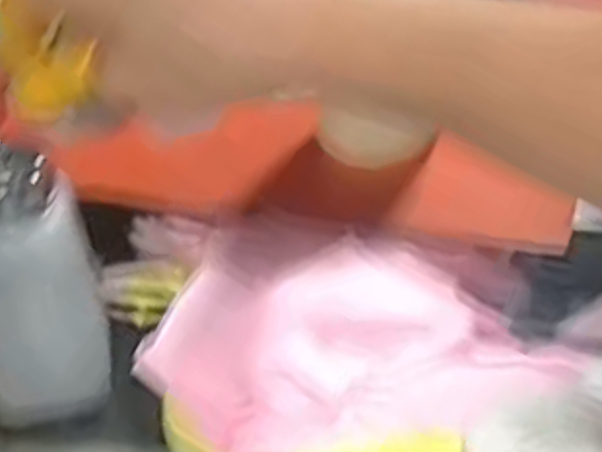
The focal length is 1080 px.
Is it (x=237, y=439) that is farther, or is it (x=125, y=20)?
(x=237, y=439)

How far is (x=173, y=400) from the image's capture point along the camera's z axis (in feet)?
1.633

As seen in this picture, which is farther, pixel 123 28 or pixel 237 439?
pixel 237 439

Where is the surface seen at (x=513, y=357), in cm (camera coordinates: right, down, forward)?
(9.6, 5.9, 49.3)

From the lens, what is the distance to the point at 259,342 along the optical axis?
502mm

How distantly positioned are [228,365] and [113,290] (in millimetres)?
85

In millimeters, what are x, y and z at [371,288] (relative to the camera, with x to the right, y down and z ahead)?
(34, 30, 523)

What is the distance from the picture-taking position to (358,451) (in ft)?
1.525

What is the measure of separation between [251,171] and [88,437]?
15.8 centimetres

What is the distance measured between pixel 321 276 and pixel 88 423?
5.09 inches

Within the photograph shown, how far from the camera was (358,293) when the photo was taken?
52.0cm

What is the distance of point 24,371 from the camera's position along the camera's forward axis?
1.600 feet

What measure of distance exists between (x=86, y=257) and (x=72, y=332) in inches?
1.40

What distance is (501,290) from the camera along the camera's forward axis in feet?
1.775

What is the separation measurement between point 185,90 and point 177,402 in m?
0.192

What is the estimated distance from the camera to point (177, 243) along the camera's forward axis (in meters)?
0.581

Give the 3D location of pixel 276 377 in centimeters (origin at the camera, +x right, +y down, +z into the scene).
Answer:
(-1.1, 6.8, 49.0)

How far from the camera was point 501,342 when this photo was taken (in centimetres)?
49.8

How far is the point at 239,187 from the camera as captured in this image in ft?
1.879

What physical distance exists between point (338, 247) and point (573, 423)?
15.8cm
